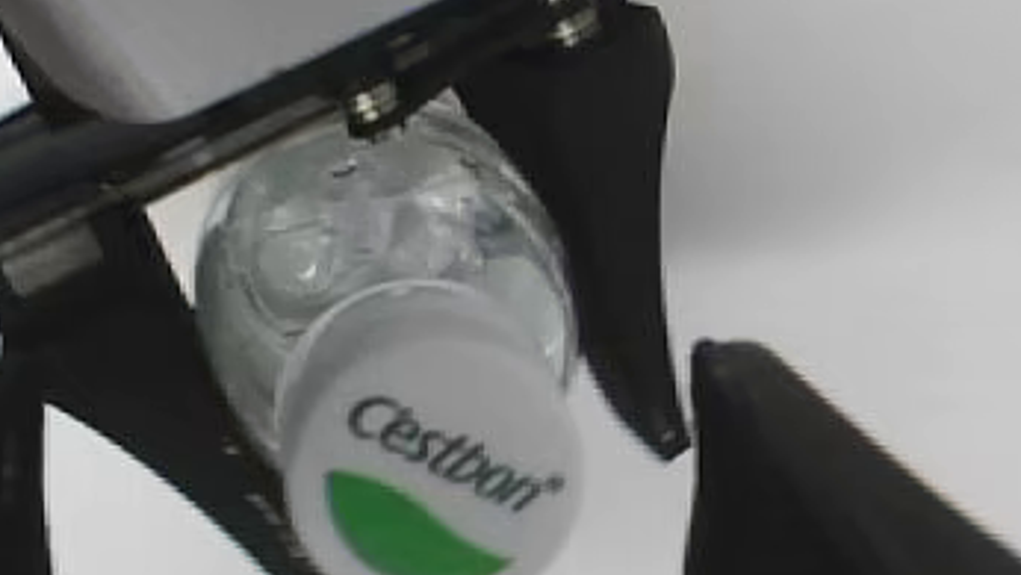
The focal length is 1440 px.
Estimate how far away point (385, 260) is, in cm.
19.3
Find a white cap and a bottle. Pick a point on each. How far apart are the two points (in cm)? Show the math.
White cap: pixel (423, 423), depth ≈ 14.8 cm
Bottle: pixel (444, 511), depth ≈ 14.9 cm
Difference across the image ≈ 1.0 cm
Depth difference = 14.9 − 14.8 = 0.1 cm
Distance = √(difference across the image² + depth difference²) = √(1.0² + 0.1²) = 1.0 cm
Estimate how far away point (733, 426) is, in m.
0.10
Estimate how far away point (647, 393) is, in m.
0.22
